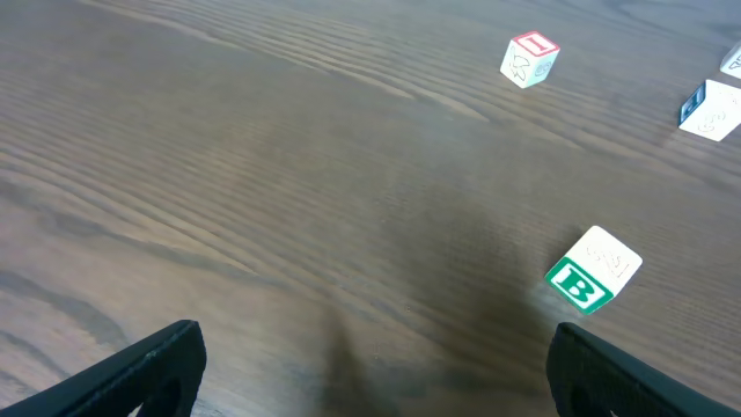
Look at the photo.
**Question:** How far must the end effector move forward until its tips are level with the pale cube seen at x=530, y=53, in cm?
**Answer:** 25.1

**Question:** Work out how much the end effector should move sideways and vertically to point at the pale cube seen at x=530, y=53. (Unit: cm) Count right and down as positive.
**Answer:** +12.6, -5.2

**Question:** Would lining up on the blue-sided block mean heading right? (yes/no)
**Answer:** yes

**Question:** In gripper-forward terms, how far away is the blue-sided block from the tips, in cm?
**Answer:** 22.9

**Question:** How much higher or lower than the tool line is the blue-sided block, as seen by the wrist camera, in cm? Positive means down.
**Answer:** -2.1

